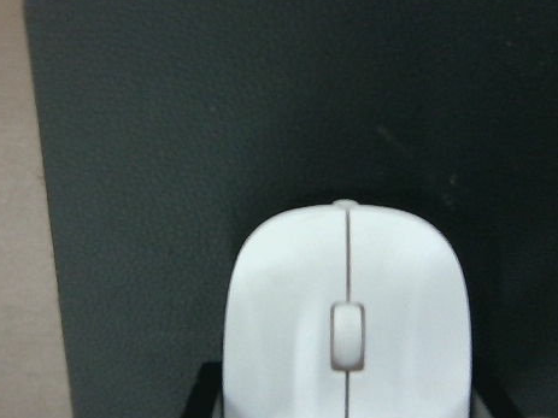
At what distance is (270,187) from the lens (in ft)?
0.461

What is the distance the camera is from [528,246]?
141mm

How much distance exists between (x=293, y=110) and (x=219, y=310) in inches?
2.26

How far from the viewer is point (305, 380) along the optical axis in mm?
129

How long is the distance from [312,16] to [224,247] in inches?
2.43

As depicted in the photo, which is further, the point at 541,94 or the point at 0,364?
the point at 0,364

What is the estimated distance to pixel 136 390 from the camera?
0.162 metres

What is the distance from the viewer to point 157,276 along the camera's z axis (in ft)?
0.494

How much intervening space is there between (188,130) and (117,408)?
0.084m

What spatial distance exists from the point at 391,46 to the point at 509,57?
0.027m

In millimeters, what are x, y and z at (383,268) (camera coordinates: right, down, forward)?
(24, 13, 127)

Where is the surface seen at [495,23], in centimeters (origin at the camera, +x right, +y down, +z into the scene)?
(4.9, -4.2, 12.5)

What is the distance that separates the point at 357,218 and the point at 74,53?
0.077 metres

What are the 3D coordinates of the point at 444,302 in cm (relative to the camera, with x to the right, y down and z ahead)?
(3.7, 2.1, 12.7)

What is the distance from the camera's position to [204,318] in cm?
15.4

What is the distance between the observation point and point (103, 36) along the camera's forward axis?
0.432 ft

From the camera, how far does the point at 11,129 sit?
0.460 ft

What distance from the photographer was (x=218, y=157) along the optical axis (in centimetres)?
13.9

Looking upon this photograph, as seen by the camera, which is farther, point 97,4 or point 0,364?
point 0,364

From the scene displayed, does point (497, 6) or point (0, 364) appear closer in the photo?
point (497, 6)

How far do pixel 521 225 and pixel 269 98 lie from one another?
71 mm
